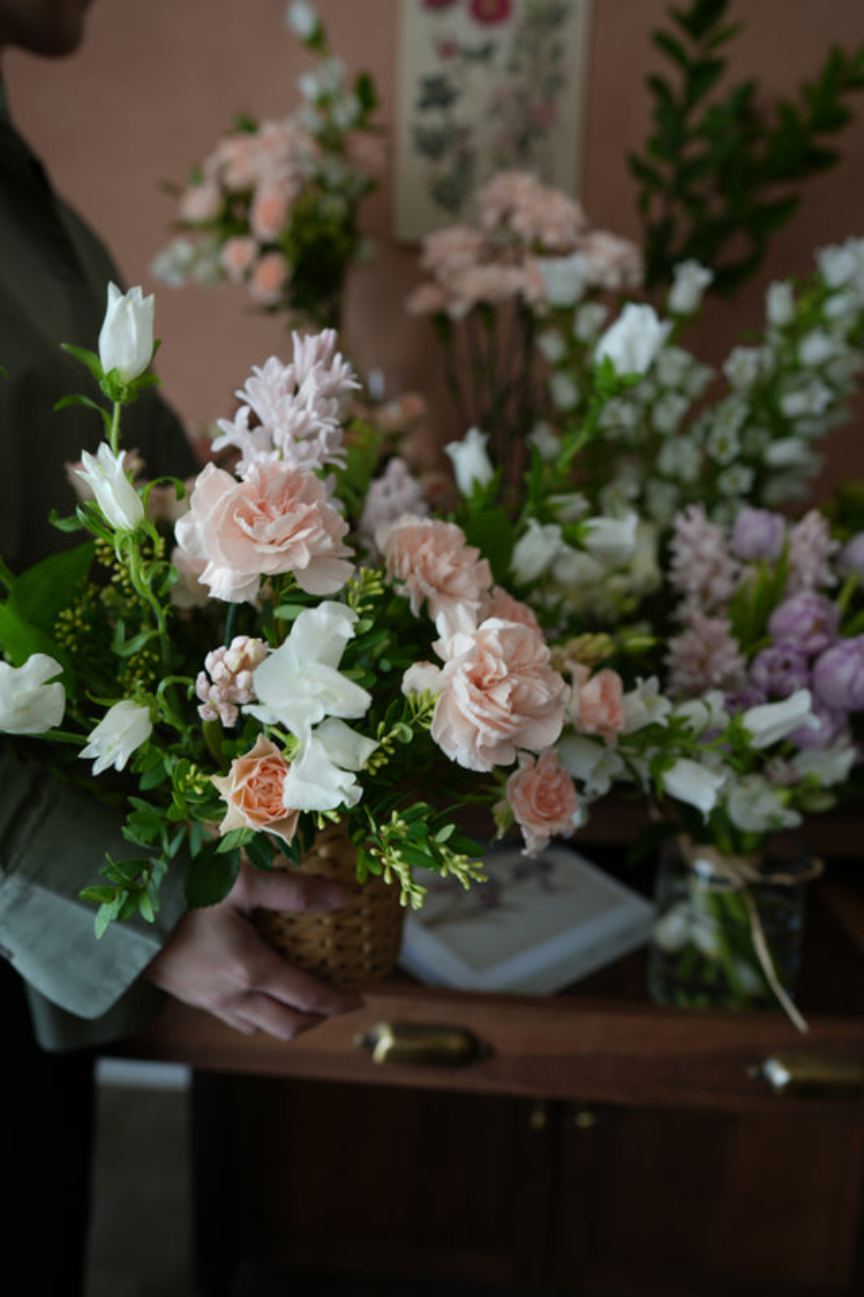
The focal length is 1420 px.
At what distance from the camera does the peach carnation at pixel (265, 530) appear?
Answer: 56.5 cm or so.
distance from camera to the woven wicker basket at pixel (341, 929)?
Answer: 76.5 cm from the camera.
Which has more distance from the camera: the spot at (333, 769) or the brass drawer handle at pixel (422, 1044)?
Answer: The brass drawer handle at pixel (422, 1044) is farther.
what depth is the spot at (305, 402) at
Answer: Maybe 60.7 cm.
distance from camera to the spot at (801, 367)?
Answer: It's about 107.5 cm away.
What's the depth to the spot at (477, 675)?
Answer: About 57.5 cm.
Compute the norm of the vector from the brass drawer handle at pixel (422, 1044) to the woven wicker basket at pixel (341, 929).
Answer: Best guess: 20.8 cm.
